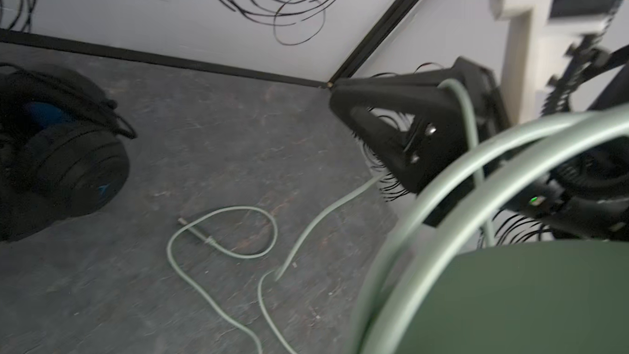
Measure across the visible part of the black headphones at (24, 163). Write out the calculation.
True size ≈ 15.7 cm
Opposite edges: (24, 68), (24, 236)
Apparent size = 236 - 68 = 168 px
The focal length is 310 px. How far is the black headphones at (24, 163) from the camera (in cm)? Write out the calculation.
Depth = focal length · true size / apparent size = 310 · 15.7 / 168 = 29.0 cm
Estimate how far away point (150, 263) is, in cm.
38.8
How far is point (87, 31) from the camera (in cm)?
47.1
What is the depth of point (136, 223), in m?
0.399
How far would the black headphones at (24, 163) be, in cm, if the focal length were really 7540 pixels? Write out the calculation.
Depth = focal length · true size / apparent size = 7540 · 15.7 / 168 = 704.6 cm
